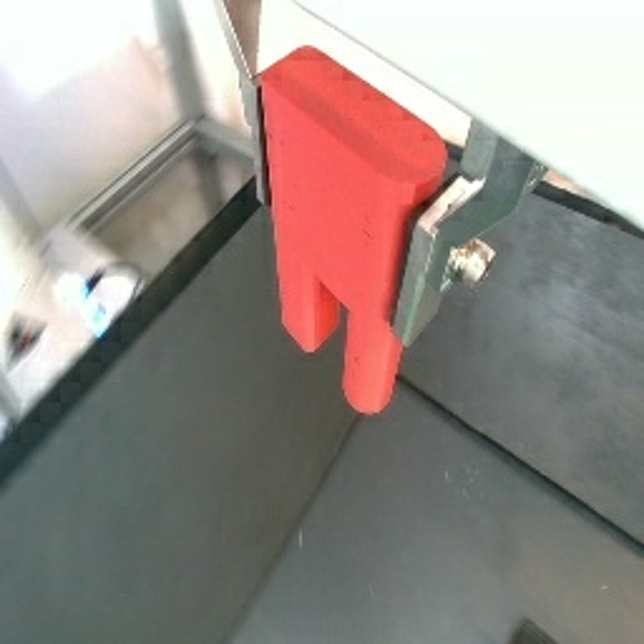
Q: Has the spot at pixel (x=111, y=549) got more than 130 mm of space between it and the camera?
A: Yes
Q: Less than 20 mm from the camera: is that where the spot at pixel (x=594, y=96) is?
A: No
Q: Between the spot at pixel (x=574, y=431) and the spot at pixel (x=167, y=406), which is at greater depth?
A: That's the spot at pixel (x=574, y=431).
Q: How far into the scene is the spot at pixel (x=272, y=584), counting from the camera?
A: I'd estimate 388 mm.
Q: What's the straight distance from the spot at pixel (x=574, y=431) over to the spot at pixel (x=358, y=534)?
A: I'd say 234 mm.
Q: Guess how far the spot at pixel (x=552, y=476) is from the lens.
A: Roughly 406 mm.
